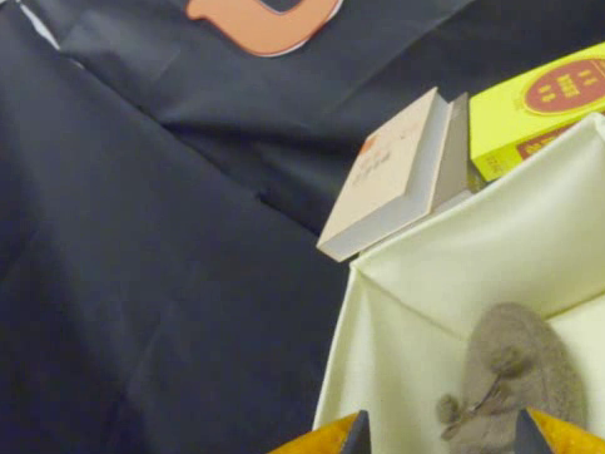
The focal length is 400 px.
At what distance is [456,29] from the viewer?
0.609m

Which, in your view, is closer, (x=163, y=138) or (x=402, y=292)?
(x=402, y=292)

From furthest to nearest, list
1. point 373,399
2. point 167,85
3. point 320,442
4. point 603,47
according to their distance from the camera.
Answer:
point 167,85
point 603,47
point 373,399
point 320,442

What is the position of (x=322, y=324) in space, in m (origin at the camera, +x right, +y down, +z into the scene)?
(0.041, 0.276, 0.992)

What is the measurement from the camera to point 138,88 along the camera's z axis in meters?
0.932

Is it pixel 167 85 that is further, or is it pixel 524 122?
pixel 167 85

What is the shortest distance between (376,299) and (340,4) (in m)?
0.664

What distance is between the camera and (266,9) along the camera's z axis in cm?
71.0

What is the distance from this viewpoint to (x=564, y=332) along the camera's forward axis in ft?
0.779

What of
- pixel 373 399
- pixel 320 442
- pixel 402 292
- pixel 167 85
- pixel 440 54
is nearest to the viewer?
pixel 320 442

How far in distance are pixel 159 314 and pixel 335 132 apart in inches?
23.01

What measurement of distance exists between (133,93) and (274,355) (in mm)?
827

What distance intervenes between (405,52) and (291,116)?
0.292m

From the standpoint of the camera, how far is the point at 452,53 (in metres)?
0.643

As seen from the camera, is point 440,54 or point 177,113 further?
point 177,113

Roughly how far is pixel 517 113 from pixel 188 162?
0.786m

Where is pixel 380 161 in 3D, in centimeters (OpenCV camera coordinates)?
(10.3, -10.3, 53.8)

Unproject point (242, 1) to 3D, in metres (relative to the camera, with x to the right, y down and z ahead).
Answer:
(-0.177, -0.520, 0.713)

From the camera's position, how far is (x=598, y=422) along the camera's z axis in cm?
16.8

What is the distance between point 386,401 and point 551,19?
719 millimetres

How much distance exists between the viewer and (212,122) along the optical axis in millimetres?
921

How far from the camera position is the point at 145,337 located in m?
0.798

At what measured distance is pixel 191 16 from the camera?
0.770 m
